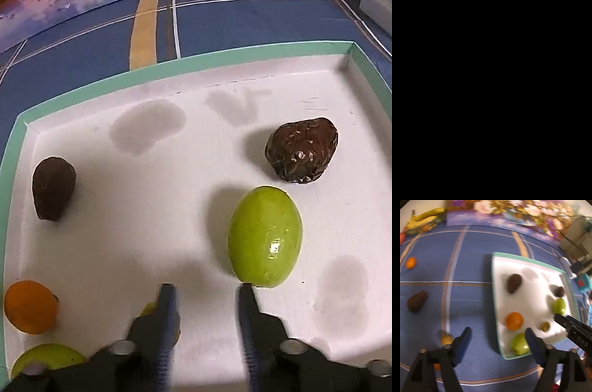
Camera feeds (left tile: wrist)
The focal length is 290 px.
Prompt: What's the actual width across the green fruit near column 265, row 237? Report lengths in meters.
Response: 0.036 meters wide.

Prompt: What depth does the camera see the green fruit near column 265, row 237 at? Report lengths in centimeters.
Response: It's about 13.2 centimeters away.

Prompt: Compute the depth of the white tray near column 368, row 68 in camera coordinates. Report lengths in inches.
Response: Estimated at 6.9 inches.

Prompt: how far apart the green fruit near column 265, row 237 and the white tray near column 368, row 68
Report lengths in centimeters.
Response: About 15.9 centimeters apart.

